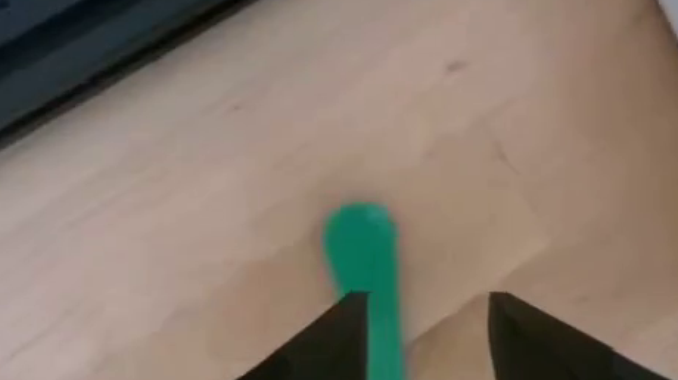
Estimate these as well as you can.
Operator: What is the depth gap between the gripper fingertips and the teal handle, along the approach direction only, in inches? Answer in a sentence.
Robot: The approach depth from the fingertips to the teal handle is about 1.5 inches.
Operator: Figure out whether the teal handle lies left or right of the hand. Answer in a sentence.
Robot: The lateral correction needed for the teal handle is to the left.
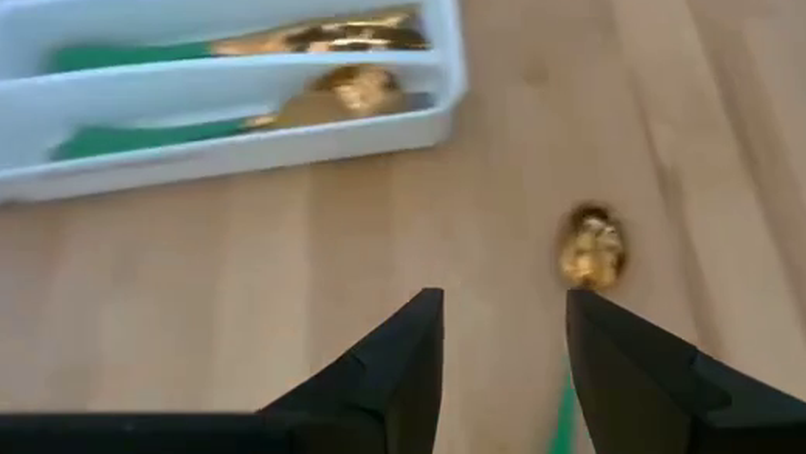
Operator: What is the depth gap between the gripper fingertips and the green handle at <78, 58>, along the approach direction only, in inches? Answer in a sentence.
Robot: The approach depth from the fingertips to the green handle at <78, 58> is about 8.9 inches.
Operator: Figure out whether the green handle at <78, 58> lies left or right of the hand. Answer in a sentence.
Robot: The lateral correction needed for the green handle at <78, 58> is to the left.
